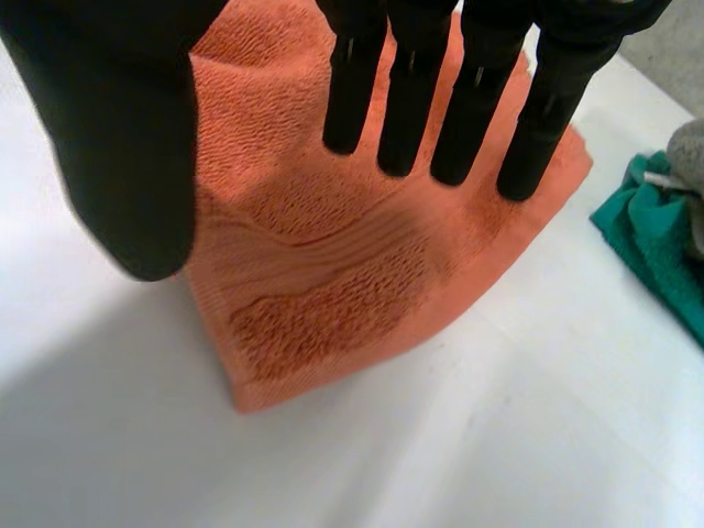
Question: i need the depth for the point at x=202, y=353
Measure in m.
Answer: 0.156 m

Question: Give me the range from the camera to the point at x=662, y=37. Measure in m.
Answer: 0.541 m

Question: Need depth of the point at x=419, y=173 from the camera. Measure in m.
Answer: 0.226 m

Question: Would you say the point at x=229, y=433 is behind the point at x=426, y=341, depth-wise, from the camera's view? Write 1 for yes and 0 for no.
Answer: 0

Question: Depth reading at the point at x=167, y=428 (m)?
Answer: 0.140 m

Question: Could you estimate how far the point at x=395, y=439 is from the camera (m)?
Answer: 0.166 m

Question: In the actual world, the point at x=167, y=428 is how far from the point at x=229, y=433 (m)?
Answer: 0.020 m

